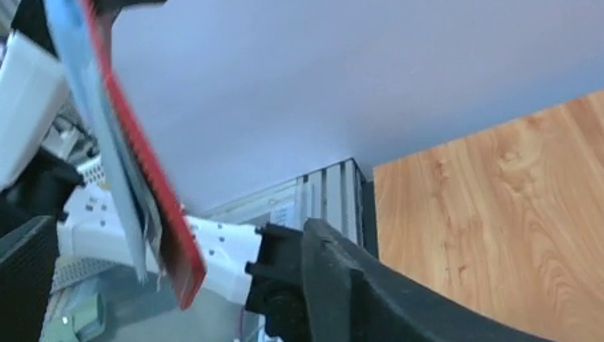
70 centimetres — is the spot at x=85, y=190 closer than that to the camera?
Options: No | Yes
Yes

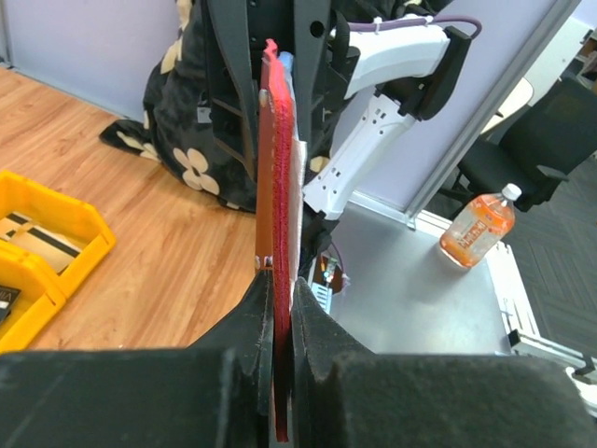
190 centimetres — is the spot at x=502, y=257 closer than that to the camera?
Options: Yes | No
Yes

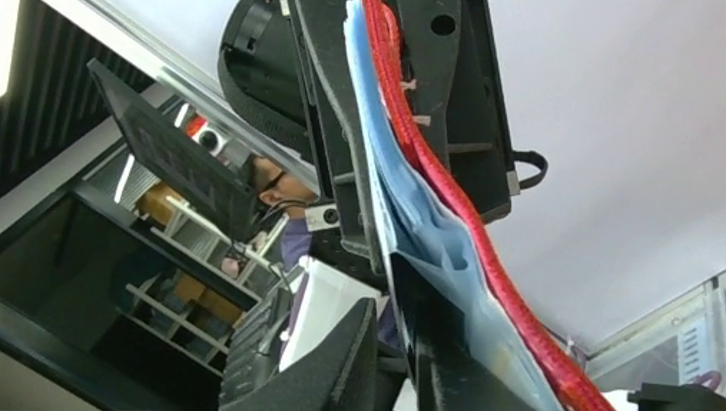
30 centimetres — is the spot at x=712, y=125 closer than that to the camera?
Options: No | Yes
No

